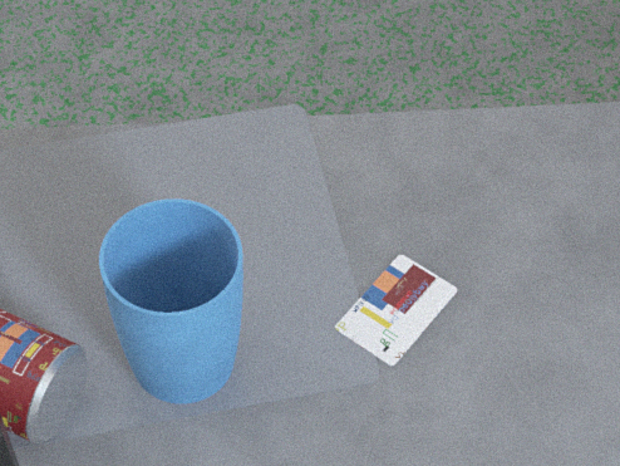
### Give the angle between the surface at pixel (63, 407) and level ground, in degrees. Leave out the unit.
90

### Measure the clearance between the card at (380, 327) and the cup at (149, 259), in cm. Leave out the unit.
8

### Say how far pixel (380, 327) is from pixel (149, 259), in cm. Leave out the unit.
18

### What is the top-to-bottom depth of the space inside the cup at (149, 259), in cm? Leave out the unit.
13

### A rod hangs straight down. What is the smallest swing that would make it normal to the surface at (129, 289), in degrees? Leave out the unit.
86

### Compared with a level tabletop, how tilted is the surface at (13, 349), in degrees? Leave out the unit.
0

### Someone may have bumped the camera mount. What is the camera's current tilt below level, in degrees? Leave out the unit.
54

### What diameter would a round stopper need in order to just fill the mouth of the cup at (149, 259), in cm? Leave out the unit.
9

